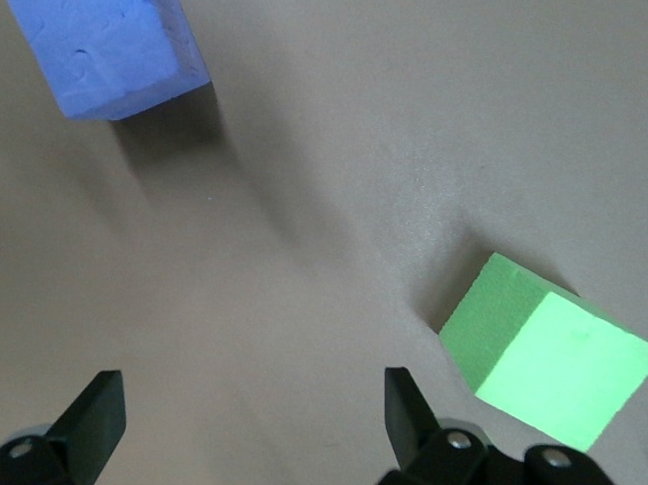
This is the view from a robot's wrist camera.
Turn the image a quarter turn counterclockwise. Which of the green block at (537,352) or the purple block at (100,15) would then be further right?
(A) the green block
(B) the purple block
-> A
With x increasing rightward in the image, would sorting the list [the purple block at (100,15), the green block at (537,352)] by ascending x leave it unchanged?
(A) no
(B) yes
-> B
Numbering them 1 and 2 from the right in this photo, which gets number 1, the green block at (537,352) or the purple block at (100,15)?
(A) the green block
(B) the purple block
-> A
